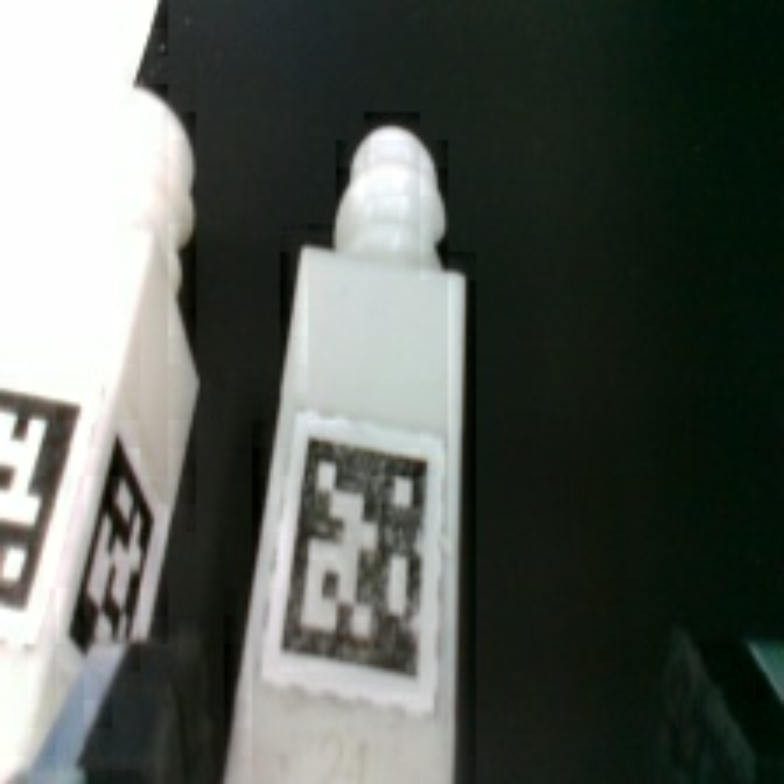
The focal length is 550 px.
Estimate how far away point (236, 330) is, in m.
0.130
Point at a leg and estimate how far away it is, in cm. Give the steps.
Pixel: (379, 421)
Edges: (279, 455), (457, 460)
Size in the image = √((457 − 279)² + (460 − 455)²) = 178 px
True size ≈ 2.8 cm
Depth = focal length × true size ÷ size in the image = 550 × 2.8 ÷ 178 = 8.7 cm
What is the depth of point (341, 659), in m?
0.077
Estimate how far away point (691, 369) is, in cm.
13.3
